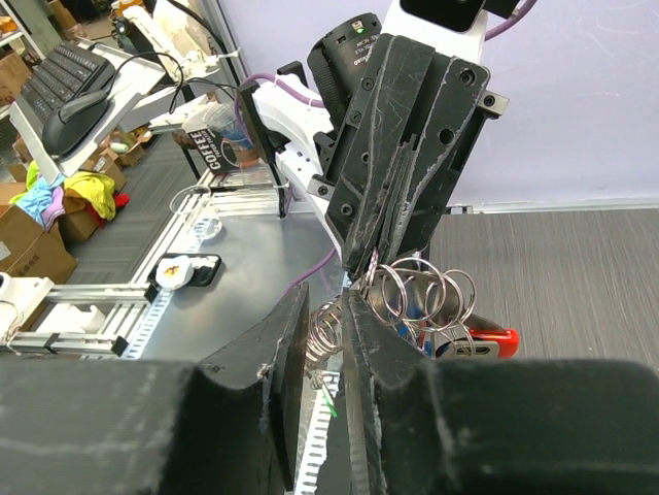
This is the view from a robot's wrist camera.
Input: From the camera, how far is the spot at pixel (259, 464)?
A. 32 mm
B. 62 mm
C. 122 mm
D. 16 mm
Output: B. 62 mm
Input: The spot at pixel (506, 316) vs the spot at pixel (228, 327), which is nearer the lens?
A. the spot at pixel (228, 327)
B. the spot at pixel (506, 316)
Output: B. the spot at pixel (506, 316)
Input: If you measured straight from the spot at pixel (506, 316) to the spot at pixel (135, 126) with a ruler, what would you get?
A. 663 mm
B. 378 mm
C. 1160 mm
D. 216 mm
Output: A. 663 mm
